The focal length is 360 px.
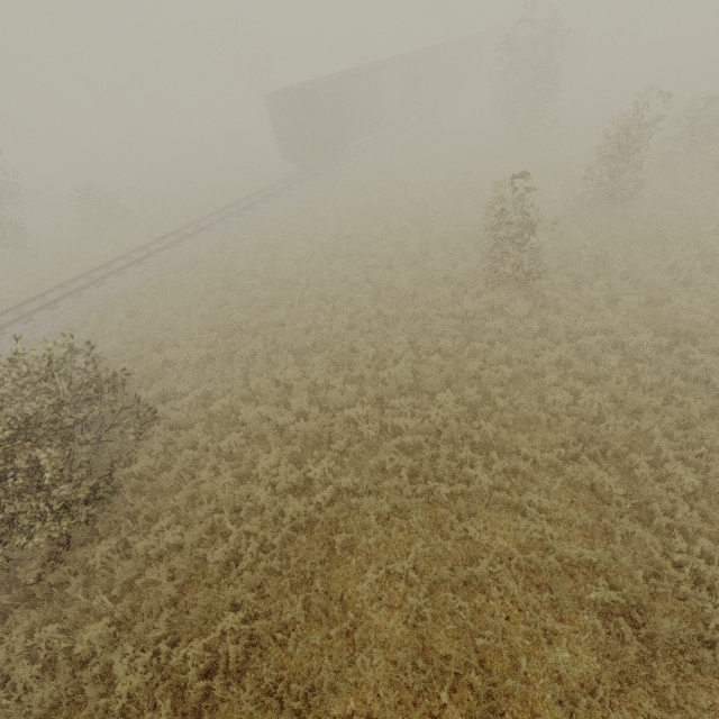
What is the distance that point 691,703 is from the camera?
15.6ft

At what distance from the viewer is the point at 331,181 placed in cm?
2389

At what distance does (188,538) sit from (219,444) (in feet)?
7.54

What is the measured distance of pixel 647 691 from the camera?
4910 mm

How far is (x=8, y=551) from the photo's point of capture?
768 centimetres

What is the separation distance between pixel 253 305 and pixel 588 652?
1263 cm

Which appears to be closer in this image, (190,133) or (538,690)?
(538,690)

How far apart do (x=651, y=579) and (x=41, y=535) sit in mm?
10370

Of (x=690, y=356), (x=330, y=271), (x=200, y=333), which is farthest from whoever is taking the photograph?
(x=330, y=271)

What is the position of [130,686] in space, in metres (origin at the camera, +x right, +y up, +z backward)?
(-3.45, -4.94, -5.42)

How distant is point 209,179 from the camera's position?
98.2 feet

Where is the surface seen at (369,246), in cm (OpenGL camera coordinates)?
(45, 527, -1677)

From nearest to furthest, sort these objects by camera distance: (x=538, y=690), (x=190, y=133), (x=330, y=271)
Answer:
(x=538, y=690)
(x=330, y=271)
(x=190, y=133)

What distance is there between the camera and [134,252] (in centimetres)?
1908

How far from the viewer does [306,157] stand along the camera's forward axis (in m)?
23.9

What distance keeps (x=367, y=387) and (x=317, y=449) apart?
2127 mm

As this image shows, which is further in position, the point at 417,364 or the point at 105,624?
the point at 417,364

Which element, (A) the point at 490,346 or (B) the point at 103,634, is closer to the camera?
(B) the point at 103,634

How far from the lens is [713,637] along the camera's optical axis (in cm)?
497

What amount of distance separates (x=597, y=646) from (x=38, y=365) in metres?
11.4

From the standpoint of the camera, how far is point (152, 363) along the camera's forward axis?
38.4ft
